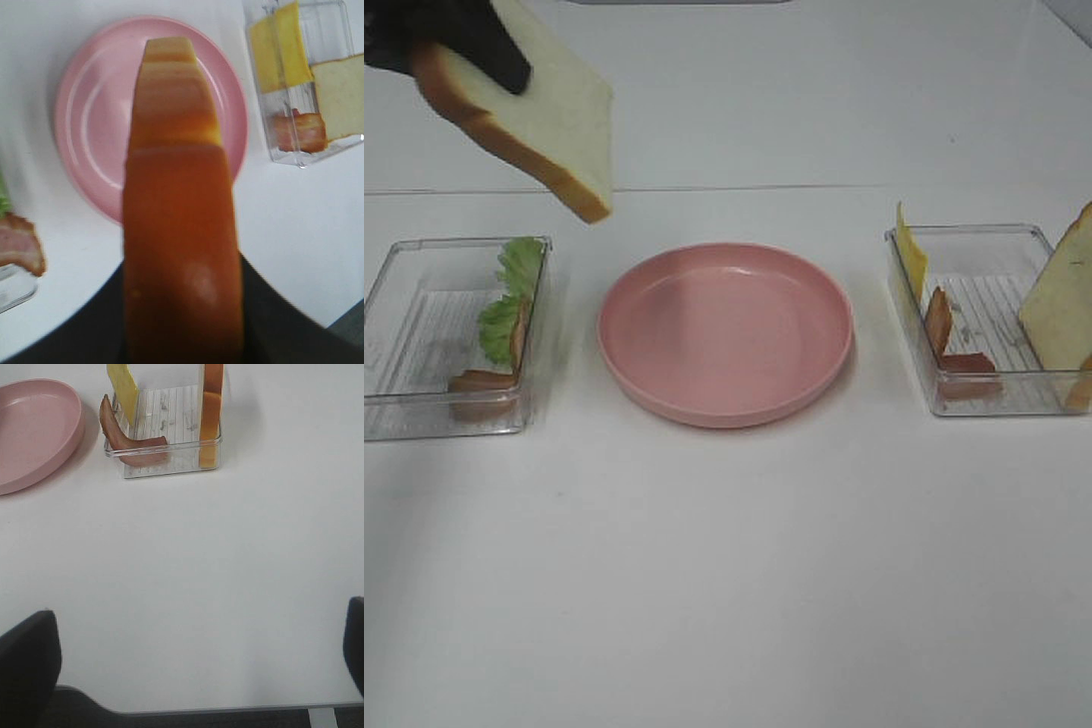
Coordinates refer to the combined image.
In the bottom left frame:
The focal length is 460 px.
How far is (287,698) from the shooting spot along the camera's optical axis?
308 mm

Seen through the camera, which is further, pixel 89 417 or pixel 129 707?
pixel 89 417

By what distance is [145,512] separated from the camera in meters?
0.425

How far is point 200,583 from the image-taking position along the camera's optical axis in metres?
0.375

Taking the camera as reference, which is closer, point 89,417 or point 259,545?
point 259,545

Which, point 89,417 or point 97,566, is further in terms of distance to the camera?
point 89,417

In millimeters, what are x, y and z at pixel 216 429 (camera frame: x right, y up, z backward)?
(30, 103, -407)

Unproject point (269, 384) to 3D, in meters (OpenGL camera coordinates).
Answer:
(0.094, 0.174, -0.497)

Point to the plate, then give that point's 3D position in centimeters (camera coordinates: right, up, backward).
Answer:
(13,432), at (-18.3, 12.3, -51.1)

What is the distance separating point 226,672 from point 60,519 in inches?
8.38

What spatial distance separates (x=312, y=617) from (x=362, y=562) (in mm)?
64

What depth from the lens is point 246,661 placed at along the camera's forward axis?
0.330 metres

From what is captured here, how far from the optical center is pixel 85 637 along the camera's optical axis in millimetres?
363

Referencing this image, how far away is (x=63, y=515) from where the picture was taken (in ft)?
1.429

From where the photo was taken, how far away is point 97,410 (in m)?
0.515

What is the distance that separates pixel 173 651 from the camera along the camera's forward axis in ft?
1.132

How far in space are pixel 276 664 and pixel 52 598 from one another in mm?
189

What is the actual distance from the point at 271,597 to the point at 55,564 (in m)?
0.188
